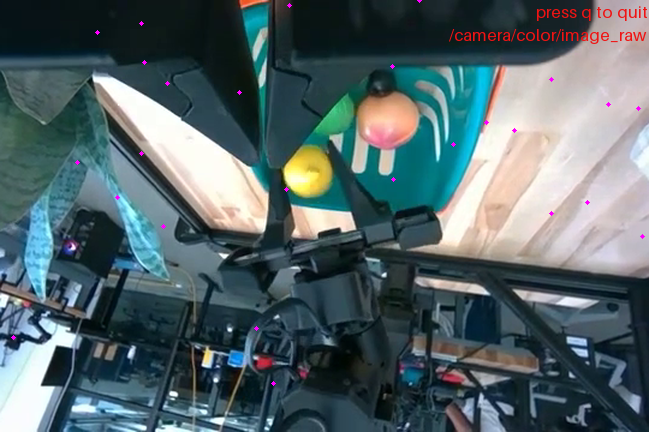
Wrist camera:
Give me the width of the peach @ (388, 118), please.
Roughly 6.5 cm
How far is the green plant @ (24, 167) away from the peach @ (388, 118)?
Roughly 30.8 cm
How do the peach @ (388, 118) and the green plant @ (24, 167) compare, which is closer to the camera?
The green plant
